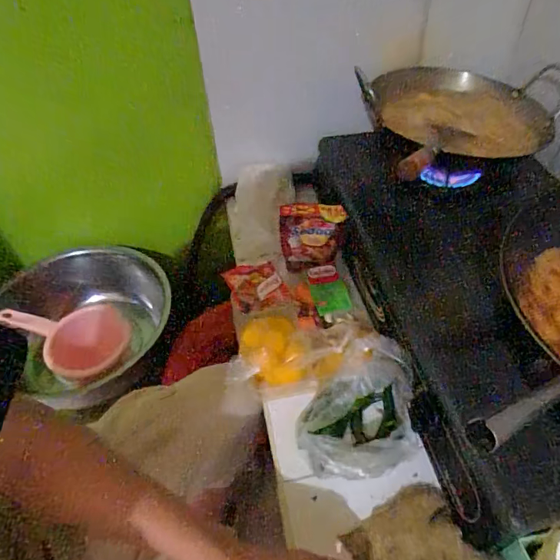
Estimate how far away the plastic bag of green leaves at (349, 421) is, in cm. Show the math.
Edges: (375, 350), (375, 477)
True size ~ 15.7 cm
Apparent size = 477 - 350 = 127 px
Focal length ~ 440 px
Distance = focal length * true size / apparent size = 440 * 15.7 / 127 = 54.4 cm
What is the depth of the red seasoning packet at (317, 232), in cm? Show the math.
Edges: (297, 202), (297, 271)
True size ~ 11.3 cm
Apparent size = 271 - 202 = 69 px
Distance = focal length * true size / apparent size = 440 * 11.3 / 69 = 72.1 cm
